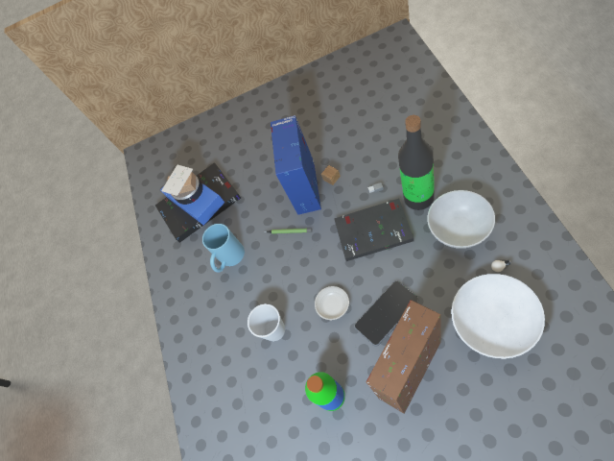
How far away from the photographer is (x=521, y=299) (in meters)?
1.018

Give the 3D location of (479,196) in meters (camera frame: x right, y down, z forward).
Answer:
(0.404, -0.080, 1.116)

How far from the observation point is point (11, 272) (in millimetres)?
2315

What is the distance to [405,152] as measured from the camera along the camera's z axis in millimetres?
1024

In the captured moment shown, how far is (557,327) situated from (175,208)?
39.64 inches

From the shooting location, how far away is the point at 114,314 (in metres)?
2.061

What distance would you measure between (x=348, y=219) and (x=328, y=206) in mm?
79

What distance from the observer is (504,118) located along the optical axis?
202.4cm

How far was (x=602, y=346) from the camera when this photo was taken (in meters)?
0.960

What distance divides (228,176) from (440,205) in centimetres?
61.2

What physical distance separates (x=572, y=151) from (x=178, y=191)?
153.7 centimetres

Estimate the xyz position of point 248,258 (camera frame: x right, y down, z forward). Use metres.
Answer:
(-0.153, 0.075, 1.253)

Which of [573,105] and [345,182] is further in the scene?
[573,105]

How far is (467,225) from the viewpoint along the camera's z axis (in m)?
1.142

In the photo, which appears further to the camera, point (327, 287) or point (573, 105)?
point (573, 105)

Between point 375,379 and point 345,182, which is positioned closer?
point 375,379

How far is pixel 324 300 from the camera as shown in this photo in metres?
1.145
